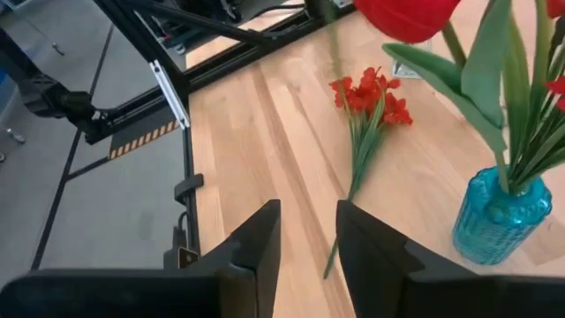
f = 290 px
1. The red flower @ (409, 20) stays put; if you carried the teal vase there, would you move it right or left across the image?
left
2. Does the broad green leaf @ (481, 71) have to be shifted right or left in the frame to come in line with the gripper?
left
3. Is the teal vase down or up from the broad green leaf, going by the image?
down
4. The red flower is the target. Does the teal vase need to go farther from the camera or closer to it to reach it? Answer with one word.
closer
